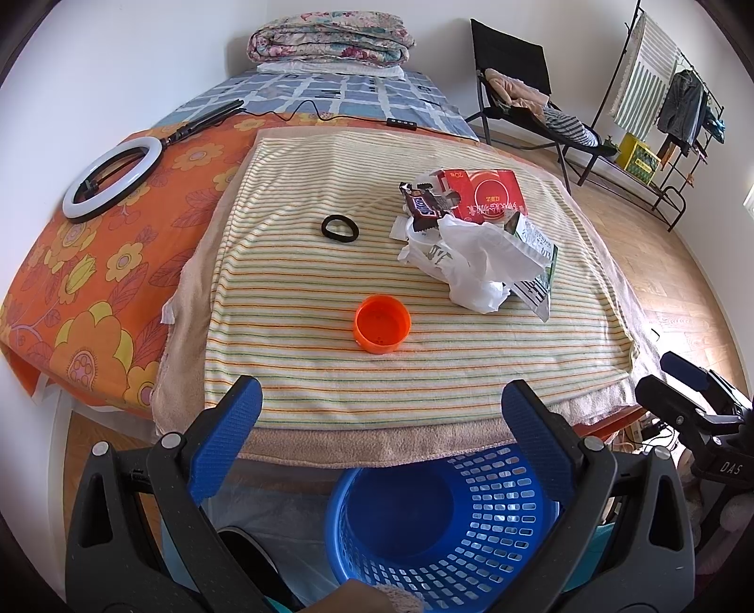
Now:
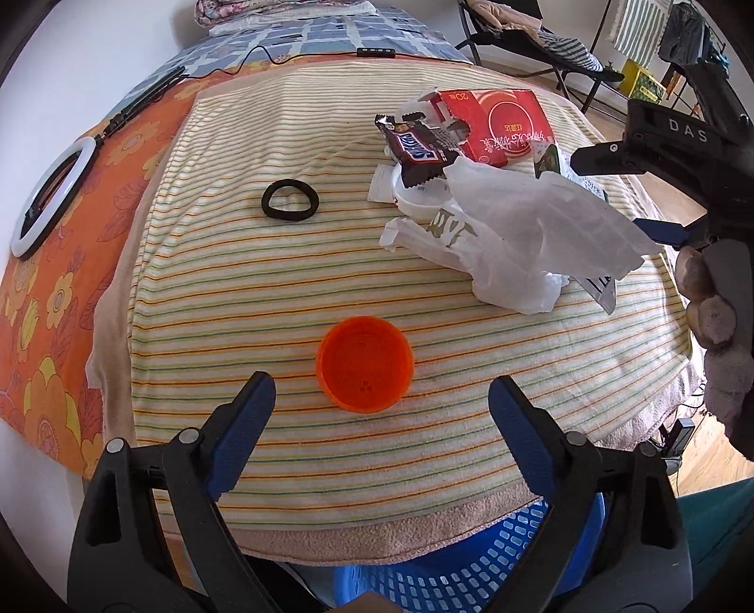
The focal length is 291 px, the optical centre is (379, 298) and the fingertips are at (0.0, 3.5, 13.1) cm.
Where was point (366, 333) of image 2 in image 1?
[385, 307]
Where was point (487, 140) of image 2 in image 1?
[471, 206]
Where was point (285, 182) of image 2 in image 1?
[337, 217]
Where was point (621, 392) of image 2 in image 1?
[557, 379]
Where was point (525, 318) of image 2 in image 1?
[482, 317]
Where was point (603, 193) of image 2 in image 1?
[553, 246]
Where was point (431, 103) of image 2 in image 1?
[438, 178]
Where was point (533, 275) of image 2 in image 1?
[483, 281]
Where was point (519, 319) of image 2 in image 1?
[478, 318]
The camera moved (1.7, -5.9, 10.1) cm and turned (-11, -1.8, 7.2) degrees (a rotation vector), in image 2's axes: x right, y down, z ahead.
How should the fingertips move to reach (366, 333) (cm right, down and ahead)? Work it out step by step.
Same point in image 1: (385, 307)
Lens distortion: small
With the camera's turn undone = (385, 307) rotated by (11, 1.8, -7.2) degrees = (392, 249)
Disparity in y = 249 - 333 = -84 px
Pixels from centre = 249 - 298 = -49 px
Depth = (focal length · move down - pixels from centre · move ahead) / disparity = (291 · (-5.9) - (-49) · 10.1) / (-84) = (-1716.9 - (-494.9)) / (-84) = -1222 / (-84) = 14.5 cm
Right of the camera = (x - centre x) · depth / focal length = (366 - 379) · 14.5 / 291 = -0.6 cm
Down from the camera = (y - centre y) · depth / focal length = (333 - 298) · 14.5 / 291 = 1.7 cm
Offset = (right, down, depth) - fingertips = (-0.6, 1.7, 14.5) - (0.0, 3.5, 13.1) = (-0.6, -1.8, 1.4) cm
Would the fingertips close on that exact spot? no
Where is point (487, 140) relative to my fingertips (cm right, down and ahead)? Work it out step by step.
Same point in image 1: (471, 206)
Lens distortion: too large to triangulate
Depth by eye ≈ 20.5 cm
Right of the camera ≈ 9.0 cm
Down from the camera ≈ -13.1 cm
Offset = (right, down, depth) - fingertips = (9.0, -13.1, 20.5) - (0.0, 3.5, 13.1) = (9.0, -16.6, 7.4) cm
Would the fingertips close on that exact spot? no
